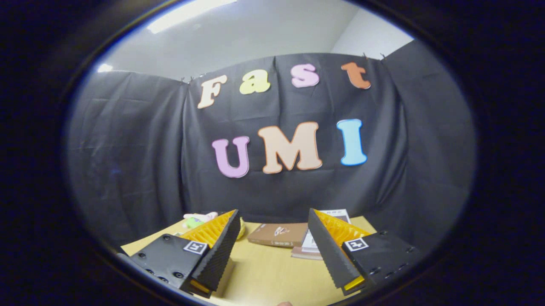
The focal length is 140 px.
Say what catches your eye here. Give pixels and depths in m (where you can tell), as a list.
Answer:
- tan table (272, 280)
- small soft toy (196, 220): 0.624 m
- pale booklet (311, 244): 0.439 m
- brown book (276, 235): 0.557 m

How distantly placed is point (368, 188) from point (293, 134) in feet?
2.04

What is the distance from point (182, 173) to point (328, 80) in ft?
4.78

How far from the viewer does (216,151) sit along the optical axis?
100.7 centimetres

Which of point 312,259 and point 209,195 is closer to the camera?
point 312,259

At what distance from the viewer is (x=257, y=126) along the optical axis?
0.91 metres

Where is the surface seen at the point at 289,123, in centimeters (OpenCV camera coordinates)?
(8.8, -25.2, 85.8)

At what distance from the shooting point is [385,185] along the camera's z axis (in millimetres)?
680

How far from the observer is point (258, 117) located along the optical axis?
0.91 meters

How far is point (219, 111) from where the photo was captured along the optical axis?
0.99 metres

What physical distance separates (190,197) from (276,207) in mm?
809

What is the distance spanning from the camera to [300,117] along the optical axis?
0.84m

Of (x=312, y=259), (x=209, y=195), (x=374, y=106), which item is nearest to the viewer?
(x=312, y=259)

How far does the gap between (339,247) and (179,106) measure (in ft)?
4.88

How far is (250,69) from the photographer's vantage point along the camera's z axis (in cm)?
89.9

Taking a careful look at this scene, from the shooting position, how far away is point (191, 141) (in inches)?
41.01

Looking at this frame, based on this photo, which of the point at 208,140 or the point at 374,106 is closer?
the point at 374,106

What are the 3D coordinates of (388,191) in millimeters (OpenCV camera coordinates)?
(737, 245, 670)
